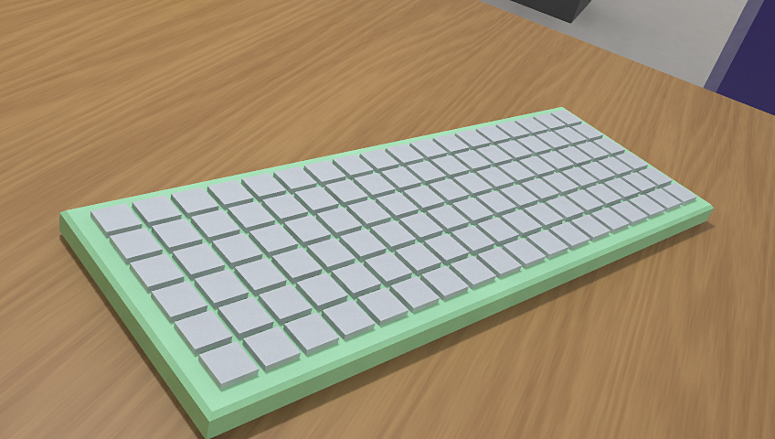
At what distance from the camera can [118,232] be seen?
1.123 ft

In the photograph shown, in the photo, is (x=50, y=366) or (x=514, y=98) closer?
(x=50, y=366)

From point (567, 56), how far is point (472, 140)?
25.5 centimetres

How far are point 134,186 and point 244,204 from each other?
6.2cm

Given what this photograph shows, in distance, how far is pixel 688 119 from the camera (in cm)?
64.8

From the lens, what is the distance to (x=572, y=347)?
1.239 feet

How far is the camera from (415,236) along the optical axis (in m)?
0.39

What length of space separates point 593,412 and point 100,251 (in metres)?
0.22

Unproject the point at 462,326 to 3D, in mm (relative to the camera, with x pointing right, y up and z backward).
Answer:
(34, -49, -366)

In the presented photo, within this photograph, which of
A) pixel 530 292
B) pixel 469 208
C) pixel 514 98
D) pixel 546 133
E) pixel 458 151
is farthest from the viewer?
pixel 514 98

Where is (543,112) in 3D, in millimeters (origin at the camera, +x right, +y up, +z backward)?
(108, 75, -555)

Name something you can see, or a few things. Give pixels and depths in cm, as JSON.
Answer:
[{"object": "keyboard", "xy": [364, 253], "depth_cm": 36.9}]

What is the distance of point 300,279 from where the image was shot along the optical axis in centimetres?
34.7

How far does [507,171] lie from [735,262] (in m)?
0.15

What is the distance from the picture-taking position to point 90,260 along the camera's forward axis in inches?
13.07

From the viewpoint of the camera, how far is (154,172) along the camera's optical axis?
0.41 metres

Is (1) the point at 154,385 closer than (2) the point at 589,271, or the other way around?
(1) the point at 154,385

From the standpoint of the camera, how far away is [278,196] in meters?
0.39
